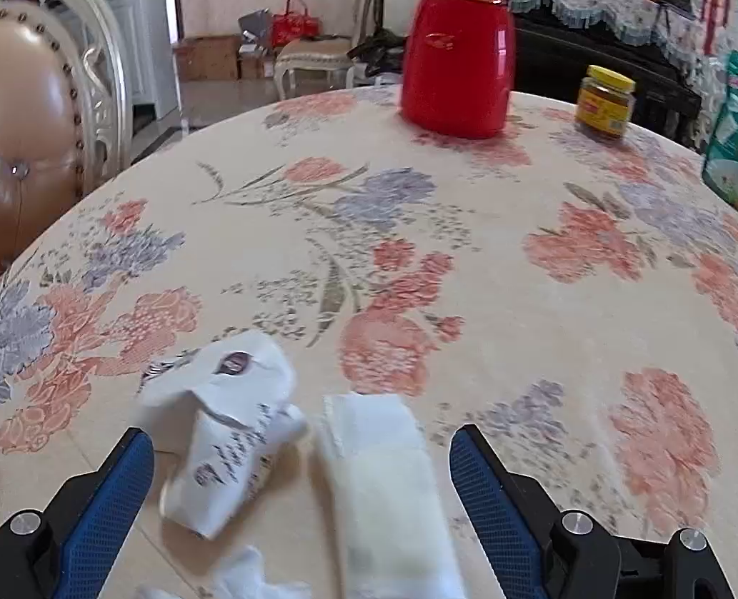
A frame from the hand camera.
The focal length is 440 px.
Length of the straight line joining the point at 260,32 and the point at 258,137?
Options: 350.2 cm | 218.3 cm
350.2 cm
Which one is more in the foreground, the point at 445,112 or the point at 177,492?
Options: the point at 177,492 | the point at 445,112
the point at 177,492
Determine the distance from the point at 246,60 to the point at 310,467.
Options: 548.8 cm | 384.6 cm
384.6 cm
